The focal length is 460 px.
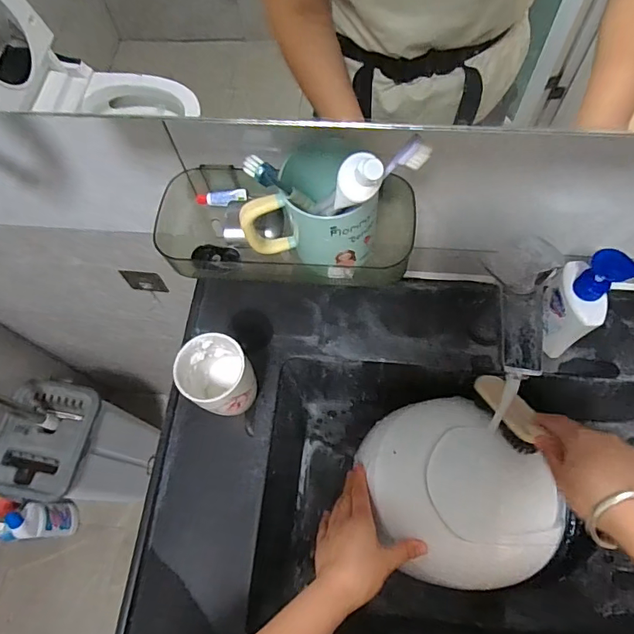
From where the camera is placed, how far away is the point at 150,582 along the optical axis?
0.495 m

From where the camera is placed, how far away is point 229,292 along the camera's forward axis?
0.600 metres

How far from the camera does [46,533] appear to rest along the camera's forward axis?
4.002ft

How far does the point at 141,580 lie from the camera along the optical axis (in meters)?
0.493

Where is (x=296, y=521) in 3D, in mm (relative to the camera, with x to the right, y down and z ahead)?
(-28, 272, 609)

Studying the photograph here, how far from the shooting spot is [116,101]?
5.314ft

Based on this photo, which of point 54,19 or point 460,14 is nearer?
point 460,14

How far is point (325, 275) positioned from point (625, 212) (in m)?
0.318

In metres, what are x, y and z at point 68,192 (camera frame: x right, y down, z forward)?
(-0.311, -0.156, 0.572)

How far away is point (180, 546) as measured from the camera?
51.4cm

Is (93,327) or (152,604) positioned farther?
(93,327)

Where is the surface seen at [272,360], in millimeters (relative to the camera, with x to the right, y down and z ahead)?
(-57, 55, 579)

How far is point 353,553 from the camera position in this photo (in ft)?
1.451

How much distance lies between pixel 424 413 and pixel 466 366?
0.086m

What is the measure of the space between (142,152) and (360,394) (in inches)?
16.56

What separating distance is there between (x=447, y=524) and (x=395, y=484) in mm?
65

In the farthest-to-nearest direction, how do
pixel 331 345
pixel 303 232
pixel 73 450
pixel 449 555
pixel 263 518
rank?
1. pixel 73 450
2. pixel 331 345
3. pixel 263 518
4. pixel 449 555
5. pixel 303 232

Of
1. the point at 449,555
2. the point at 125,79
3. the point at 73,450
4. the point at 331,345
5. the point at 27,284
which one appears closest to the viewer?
the point at 449,555

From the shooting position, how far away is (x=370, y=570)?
43.2 centimetres

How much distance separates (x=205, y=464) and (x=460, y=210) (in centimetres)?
41.4

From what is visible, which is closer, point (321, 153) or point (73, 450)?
point (321, 153)

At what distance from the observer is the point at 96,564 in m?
1.351

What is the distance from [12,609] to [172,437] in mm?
1204
